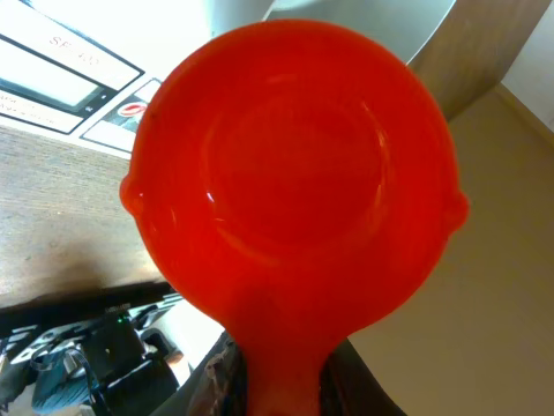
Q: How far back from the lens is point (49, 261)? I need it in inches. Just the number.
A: 13.0
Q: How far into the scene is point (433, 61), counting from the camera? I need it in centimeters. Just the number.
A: 47.6
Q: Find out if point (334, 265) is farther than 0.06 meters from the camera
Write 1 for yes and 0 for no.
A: 1
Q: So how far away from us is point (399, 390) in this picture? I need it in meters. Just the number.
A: 0.765
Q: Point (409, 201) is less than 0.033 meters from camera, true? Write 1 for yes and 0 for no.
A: 0
